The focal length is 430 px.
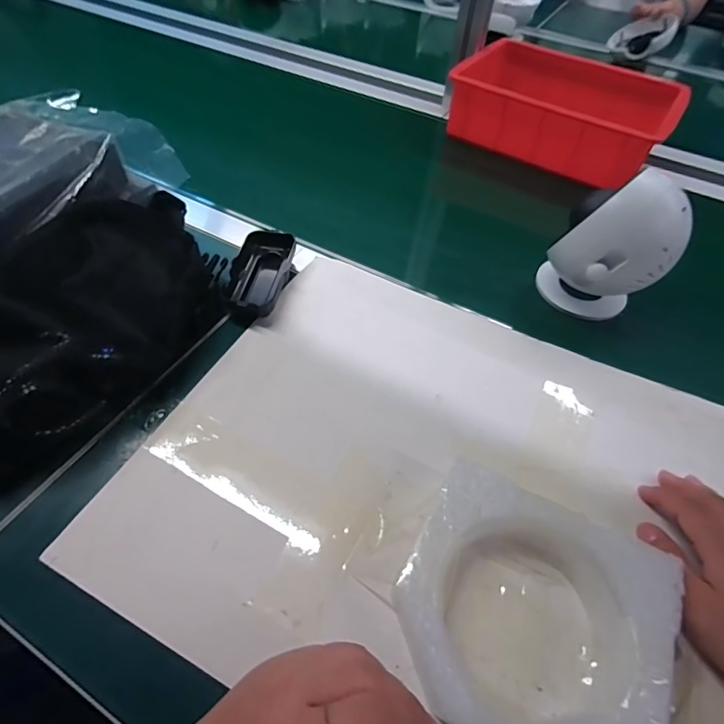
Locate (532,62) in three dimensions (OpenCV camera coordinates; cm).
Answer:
(26.1, -45.8, 66.2)

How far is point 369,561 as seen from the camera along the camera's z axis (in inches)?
11.25

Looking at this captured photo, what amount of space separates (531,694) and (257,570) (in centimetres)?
17.7

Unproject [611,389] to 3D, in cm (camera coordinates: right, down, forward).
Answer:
(21.8, 2.4, 37.9)

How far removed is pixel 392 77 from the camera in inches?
36.75

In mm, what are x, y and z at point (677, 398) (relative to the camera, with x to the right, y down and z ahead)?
(277, 32, 381)

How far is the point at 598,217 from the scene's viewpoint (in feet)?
1.21

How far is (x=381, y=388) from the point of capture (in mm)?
379

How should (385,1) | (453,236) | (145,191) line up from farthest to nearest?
(385,1), (453,236), (145,191)

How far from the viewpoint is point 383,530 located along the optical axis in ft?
0.98

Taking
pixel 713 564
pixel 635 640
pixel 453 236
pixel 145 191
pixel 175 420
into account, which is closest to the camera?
pixel 635 640

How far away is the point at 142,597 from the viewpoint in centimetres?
26.6

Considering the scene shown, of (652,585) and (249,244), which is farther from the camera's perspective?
(249,244)

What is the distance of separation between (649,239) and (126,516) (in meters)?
0.45

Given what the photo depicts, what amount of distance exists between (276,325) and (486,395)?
0.20 metres

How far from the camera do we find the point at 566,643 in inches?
10.48

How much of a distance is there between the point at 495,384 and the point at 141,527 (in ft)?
0.98

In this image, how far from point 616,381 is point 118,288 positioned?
430mm

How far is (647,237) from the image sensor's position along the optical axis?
0.36 m

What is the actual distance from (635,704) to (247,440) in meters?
0.28

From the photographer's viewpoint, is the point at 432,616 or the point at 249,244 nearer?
the point at 432,616

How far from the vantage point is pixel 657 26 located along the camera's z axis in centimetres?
84.5

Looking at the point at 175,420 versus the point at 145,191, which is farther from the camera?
the point at 145,191
